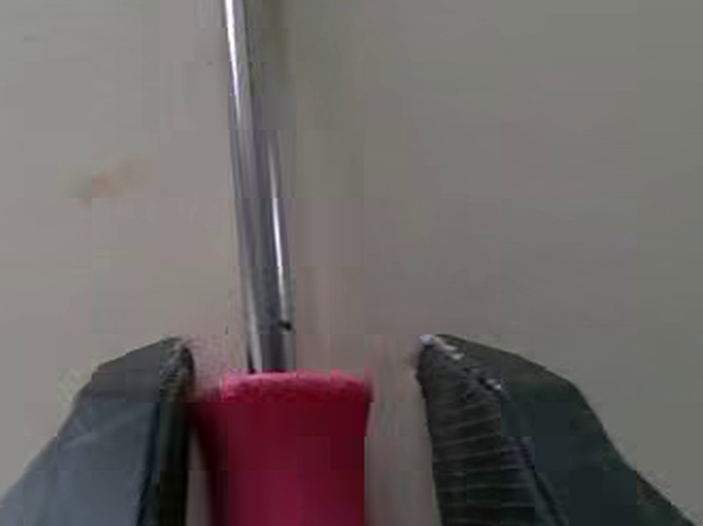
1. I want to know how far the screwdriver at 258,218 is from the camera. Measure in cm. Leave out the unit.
9.9
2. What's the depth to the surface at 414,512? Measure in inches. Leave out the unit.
3.9
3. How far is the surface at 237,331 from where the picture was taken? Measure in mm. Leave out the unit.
100
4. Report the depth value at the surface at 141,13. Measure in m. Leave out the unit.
0.109
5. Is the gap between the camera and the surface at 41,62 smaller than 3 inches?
no
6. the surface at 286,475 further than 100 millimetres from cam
no
